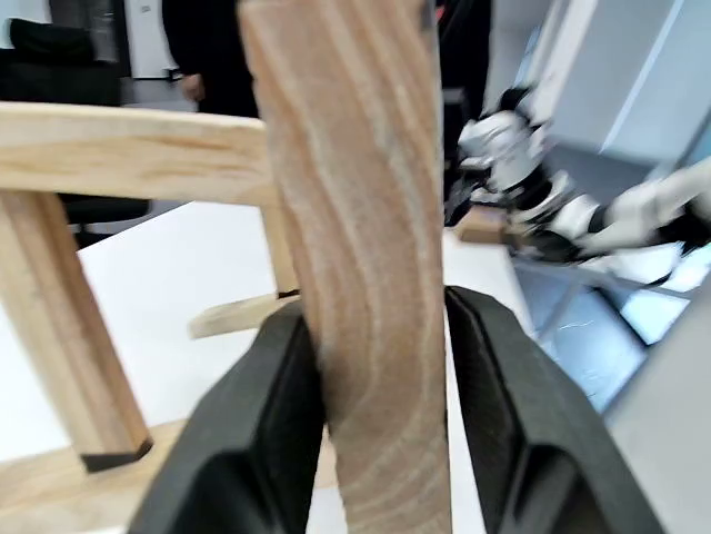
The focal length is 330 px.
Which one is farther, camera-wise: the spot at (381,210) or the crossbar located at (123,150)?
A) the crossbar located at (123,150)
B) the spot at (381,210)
A) the crossbar located at (123,150)
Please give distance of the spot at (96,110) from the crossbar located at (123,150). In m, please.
0.011 m
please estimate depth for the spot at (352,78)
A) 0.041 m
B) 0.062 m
B) 0.062 m
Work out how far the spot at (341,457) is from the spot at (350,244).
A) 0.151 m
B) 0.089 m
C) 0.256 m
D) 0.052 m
D) 0.052 m
